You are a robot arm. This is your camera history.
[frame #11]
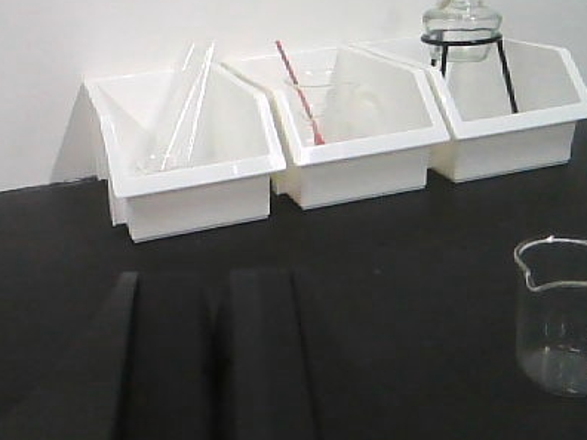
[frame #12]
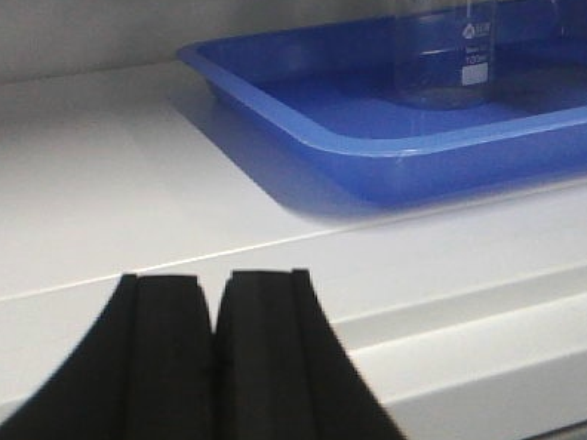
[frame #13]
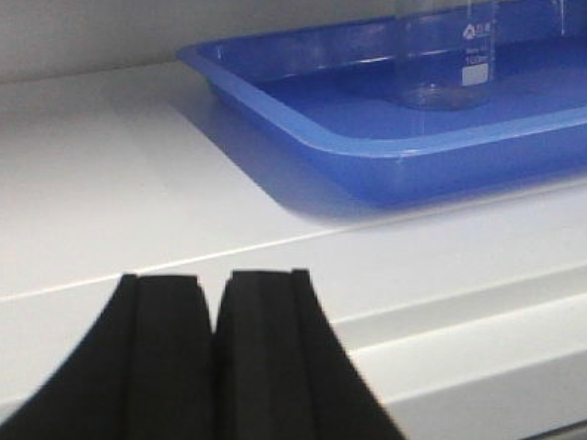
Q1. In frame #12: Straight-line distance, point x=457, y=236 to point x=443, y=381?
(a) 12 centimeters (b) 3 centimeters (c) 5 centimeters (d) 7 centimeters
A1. (d) 7 centimeters

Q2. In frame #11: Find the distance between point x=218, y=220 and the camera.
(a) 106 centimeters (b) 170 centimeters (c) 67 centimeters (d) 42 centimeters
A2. (c) 67 centimeters

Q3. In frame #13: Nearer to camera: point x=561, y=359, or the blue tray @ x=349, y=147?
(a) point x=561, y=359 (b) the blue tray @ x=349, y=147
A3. (a) point x=561, y=359

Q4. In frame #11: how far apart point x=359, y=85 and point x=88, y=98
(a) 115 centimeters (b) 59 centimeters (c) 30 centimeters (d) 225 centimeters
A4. (c) 30 centimeters

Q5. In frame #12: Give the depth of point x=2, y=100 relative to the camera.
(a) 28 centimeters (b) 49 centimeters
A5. (b) 49 centimeters

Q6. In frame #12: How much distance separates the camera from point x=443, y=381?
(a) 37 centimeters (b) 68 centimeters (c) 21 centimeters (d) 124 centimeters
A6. (c) 21 centimeters

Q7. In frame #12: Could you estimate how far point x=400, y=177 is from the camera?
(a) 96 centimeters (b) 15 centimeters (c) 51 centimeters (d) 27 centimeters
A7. (d) 27 centimeters

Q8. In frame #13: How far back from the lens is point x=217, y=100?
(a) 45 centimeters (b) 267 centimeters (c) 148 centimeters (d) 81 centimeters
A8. (a) 45 centimeters

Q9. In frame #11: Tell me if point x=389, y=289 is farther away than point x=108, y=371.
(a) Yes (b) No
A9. (a) Yes

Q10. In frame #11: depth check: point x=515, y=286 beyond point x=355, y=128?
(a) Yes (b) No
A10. (b) No

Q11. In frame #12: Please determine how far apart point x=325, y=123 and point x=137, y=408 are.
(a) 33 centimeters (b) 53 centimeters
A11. (a) 33 centimeters

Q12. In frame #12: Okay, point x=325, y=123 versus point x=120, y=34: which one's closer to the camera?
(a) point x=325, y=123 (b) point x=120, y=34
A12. (a) point x=325, y=123

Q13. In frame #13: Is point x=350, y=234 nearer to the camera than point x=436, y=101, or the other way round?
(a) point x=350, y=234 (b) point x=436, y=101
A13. (a) point x=350, y=234

